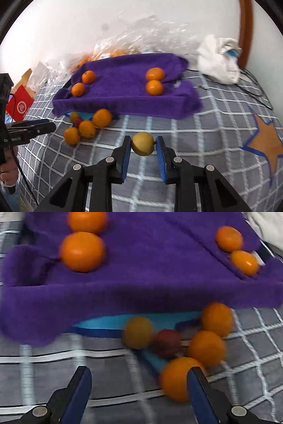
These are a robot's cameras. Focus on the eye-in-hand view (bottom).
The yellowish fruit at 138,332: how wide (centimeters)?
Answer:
2.4 centimeters
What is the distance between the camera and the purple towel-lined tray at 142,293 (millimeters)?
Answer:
164 millimeters
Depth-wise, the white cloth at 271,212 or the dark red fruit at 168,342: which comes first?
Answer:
the dark red fruit
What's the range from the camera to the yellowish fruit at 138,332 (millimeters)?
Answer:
160 millimeters
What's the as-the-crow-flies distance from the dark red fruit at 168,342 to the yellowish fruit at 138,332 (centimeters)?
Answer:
2.5 centimeters
